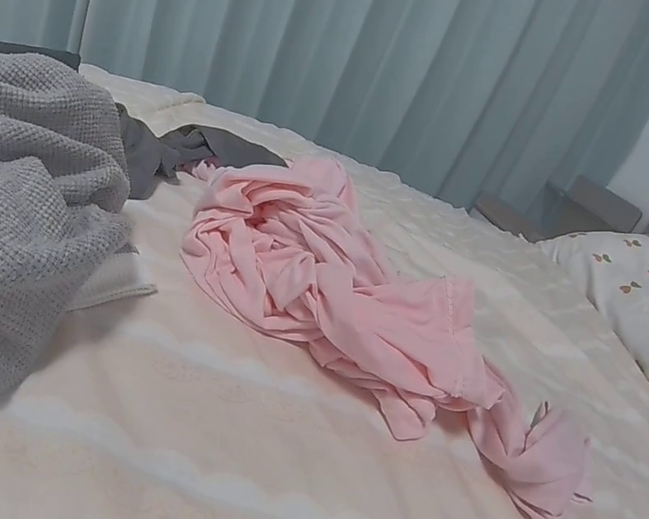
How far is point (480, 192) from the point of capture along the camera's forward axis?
4.831 ft

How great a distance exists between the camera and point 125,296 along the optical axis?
22.2 cm

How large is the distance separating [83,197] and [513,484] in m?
0.291

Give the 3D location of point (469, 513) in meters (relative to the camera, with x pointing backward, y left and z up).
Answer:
(-0.201, -0.083, -0.127)

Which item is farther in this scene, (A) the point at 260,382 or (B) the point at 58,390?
(A) the point at 260,382

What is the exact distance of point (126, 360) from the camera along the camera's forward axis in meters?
0.182

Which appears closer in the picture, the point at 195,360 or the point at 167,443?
the point at 167,443

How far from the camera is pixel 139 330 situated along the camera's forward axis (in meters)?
0.205

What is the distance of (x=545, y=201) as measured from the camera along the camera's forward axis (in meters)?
1.453

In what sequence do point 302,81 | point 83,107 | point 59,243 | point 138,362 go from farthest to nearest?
1. point 302,81
2. point 83,107
3. point 138,362
4. point 59,243

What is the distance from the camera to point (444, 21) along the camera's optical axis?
118.9 centimetres

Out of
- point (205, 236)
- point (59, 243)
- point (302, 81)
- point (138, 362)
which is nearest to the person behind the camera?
point (59, 243)

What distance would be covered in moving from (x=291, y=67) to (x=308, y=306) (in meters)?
1.132

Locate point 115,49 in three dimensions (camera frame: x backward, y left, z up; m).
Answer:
(-1.133, 0.566, 0.648)

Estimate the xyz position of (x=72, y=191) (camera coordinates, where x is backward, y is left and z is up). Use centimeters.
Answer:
(-19.7, 12.6, 4.0)

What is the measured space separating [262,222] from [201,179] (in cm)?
15.2

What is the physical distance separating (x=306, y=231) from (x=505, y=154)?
1.316 m

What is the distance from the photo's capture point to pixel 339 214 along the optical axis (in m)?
0.301

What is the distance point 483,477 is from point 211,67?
124.4cm

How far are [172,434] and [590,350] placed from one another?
0.594 metres

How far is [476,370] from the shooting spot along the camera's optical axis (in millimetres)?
245

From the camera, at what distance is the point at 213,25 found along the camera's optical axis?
3.746 ft
